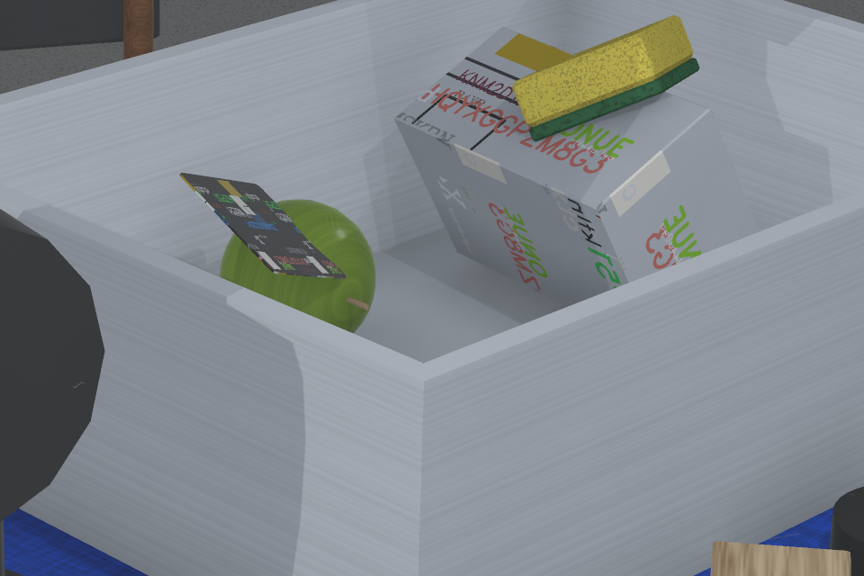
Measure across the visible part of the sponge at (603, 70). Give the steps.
Actual size ~ 2.7 cm
Edge pixels: (594, 47), (618, 109)
Size in the image = sqrt((618 - 594)**2 + (109 - 47)**2) = 66 px
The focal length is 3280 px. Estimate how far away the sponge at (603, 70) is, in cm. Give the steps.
Distance = focal length * actual size / size in the image = 3280 * 2.7 / 66 = 134.2 cm
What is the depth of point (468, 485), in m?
1.067
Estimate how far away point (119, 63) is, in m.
1.311
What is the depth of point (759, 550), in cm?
109.5
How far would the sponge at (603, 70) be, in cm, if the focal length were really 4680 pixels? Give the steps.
Distance = focal length * actual size / size in the image = 4680 * 2.7 / 66 = 191.5 cm
